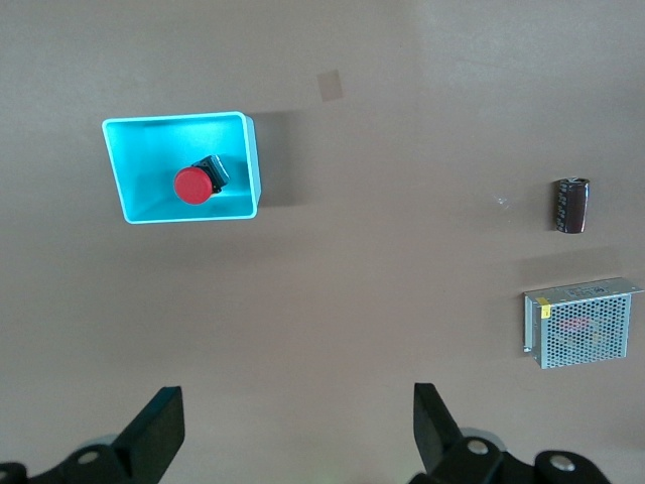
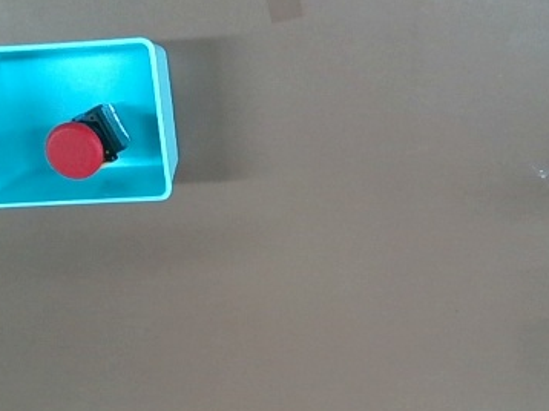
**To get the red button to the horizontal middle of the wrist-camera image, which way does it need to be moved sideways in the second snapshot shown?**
Right

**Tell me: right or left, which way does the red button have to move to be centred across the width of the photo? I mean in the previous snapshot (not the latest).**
Right

